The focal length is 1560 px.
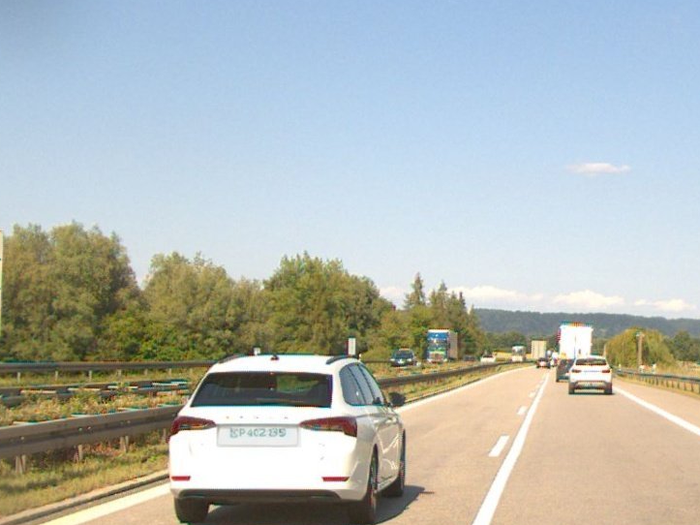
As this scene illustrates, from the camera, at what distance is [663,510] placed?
601 inches

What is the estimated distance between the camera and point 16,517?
47.0 feet

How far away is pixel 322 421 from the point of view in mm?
11822

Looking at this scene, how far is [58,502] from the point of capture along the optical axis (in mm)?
15599

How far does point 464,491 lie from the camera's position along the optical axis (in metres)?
17.6

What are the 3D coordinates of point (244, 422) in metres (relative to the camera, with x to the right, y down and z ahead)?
(-0.74, 1.09, 11.29)

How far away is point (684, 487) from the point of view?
17888mm

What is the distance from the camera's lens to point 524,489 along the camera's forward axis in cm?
1768

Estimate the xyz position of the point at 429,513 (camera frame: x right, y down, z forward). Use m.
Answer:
(0.76, 2.30, 15.00)

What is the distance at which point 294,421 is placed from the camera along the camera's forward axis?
1137cm

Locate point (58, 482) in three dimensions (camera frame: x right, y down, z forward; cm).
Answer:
(-301, 220, 1676)

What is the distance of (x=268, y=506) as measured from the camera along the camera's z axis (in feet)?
36.8
